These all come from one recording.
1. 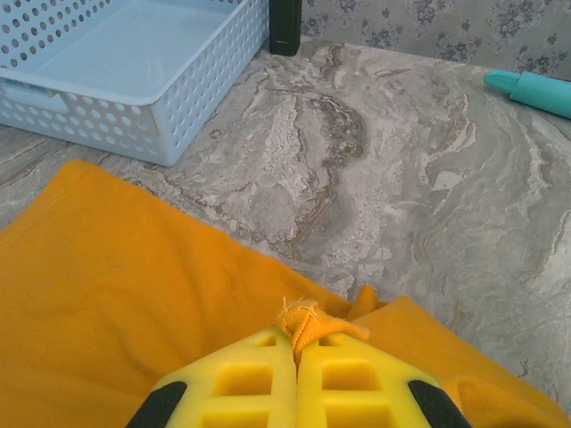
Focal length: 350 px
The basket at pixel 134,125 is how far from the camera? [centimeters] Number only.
28.7
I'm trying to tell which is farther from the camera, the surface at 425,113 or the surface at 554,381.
surface at 425,113
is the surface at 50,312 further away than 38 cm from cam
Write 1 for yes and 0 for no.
0
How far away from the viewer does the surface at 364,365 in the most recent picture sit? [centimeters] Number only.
6.9
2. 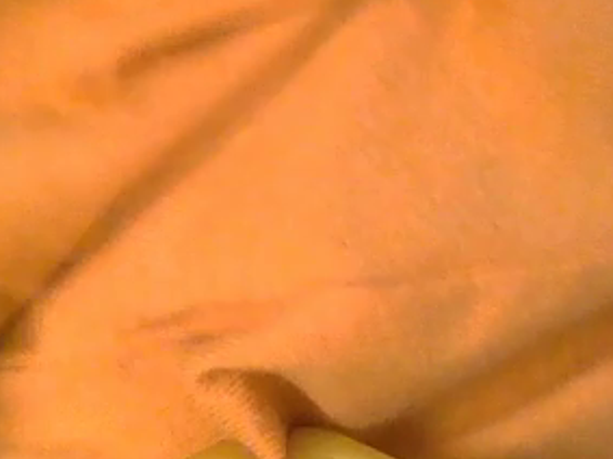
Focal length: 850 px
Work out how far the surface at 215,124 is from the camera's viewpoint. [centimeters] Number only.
10.1
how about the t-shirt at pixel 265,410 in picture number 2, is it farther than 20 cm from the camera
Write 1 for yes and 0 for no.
0
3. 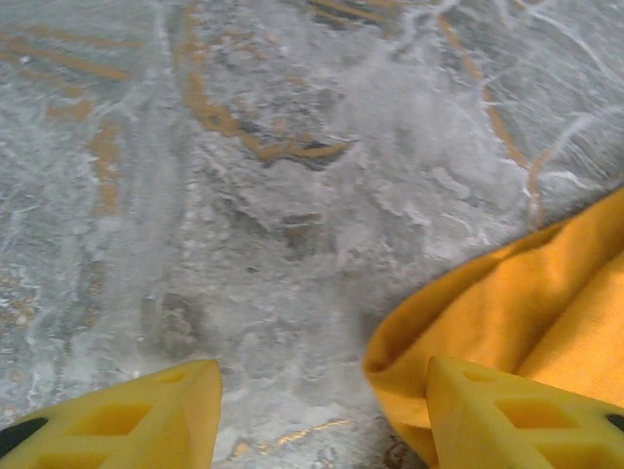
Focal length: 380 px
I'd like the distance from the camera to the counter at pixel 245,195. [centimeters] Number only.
10.0
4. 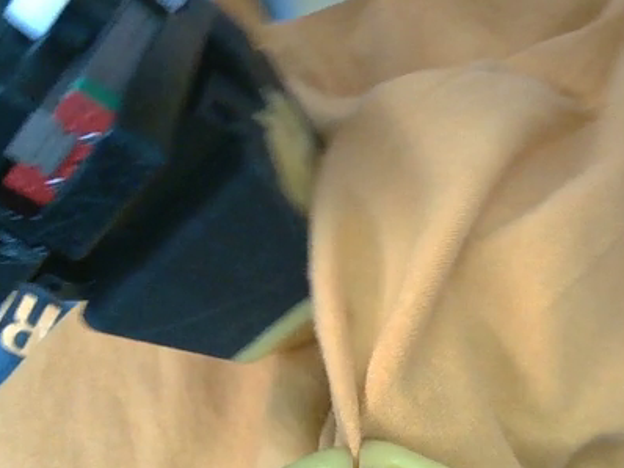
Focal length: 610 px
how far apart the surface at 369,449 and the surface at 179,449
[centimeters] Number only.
12.8
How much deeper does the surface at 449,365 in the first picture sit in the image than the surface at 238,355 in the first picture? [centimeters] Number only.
13.5
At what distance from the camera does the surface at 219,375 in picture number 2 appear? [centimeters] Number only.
9.3
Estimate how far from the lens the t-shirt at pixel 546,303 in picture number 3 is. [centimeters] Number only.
10.7
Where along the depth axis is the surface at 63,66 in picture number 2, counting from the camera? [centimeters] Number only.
10.0
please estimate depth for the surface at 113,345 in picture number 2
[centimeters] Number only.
10.2
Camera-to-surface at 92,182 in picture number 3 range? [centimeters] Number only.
9.4
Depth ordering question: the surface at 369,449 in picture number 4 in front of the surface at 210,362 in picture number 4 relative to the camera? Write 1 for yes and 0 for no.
1
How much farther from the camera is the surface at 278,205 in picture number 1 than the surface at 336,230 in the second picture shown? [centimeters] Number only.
21.4
